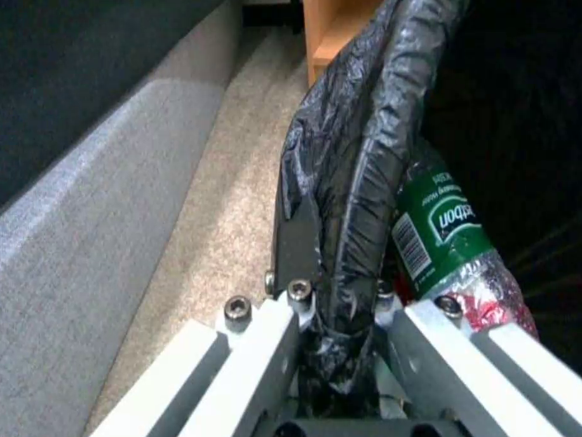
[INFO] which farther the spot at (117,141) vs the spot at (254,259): The spot at (254,259).
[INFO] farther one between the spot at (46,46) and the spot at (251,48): The spot at (251,48).
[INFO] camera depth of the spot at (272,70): 76.8 cm.
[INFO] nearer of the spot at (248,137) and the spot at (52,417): The spot at (52,417).
